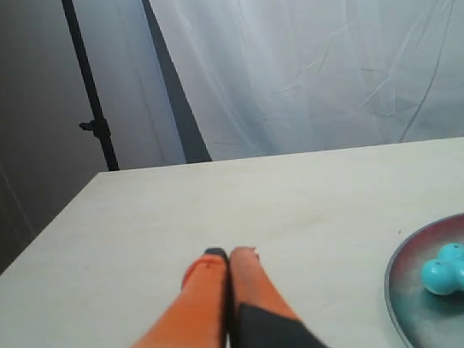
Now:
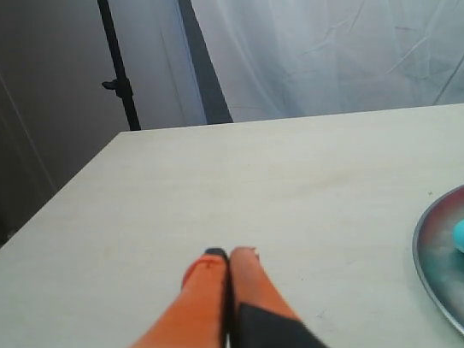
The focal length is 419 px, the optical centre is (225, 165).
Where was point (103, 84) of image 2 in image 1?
[81, 125]
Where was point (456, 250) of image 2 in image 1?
[425, 290]
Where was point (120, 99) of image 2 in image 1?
[98, 139]
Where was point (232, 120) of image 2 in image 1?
[210, 158]
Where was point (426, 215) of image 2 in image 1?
[395, 256]
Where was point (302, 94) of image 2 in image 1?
[277, 132]
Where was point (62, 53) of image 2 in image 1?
[39, 94]
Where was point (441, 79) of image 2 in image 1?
[406, 116]
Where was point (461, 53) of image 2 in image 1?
[423, 92]
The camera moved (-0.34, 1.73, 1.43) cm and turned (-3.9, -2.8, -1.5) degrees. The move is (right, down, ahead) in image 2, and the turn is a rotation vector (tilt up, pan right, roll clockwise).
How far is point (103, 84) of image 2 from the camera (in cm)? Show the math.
Match in image 1: (81, 125)
Lens distortion: small
With the camera's turn undone = (81, 125) rotated by (3.9, 2.8, 1.5) degrees = (104, 93)
Disparity in y = 93 - 84 = 9 px, too small to triangulate
Depth: about 87.3 cm
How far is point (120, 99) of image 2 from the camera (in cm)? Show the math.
Match in image 1: (98, 139)
Lens distortion: small
With the camera's turn undone = (98, 139) rotated by (3.9, 2.8, 1.5) degrees = (120, 108)
Disparity in y = 108 - 99 = 9 px, too small to triangulate
Depth: about 92.8 cm
